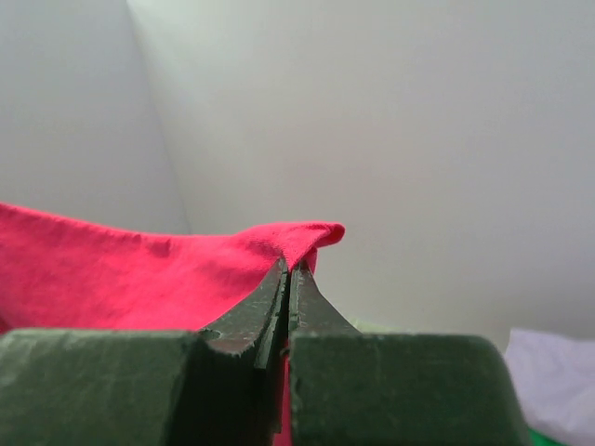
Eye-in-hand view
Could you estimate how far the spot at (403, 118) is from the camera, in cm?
71.8 centimetres

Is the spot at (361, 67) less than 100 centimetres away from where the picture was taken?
Yes

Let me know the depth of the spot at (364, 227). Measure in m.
0.868 metres

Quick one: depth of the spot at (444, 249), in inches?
31.2 inches

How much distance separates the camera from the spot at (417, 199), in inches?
30.5 inches

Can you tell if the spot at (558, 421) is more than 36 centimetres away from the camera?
Yes

